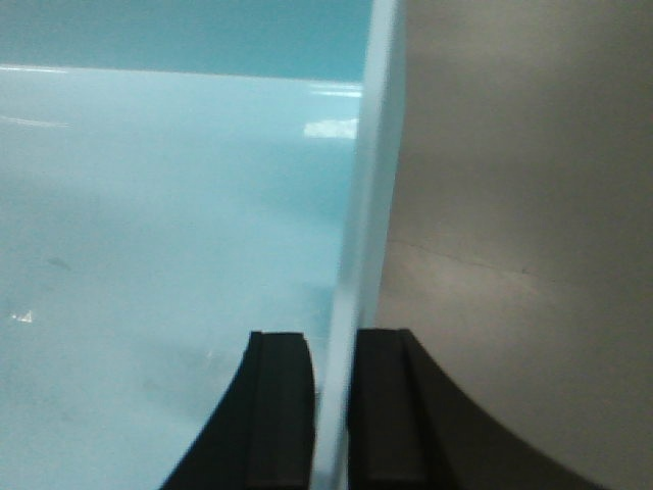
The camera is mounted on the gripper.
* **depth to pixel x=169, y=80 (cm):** 21.7
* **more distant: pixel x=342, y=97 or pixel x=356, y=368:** pixel x=342, y=97
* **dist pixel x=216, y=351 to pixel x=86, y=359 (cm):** 5.3
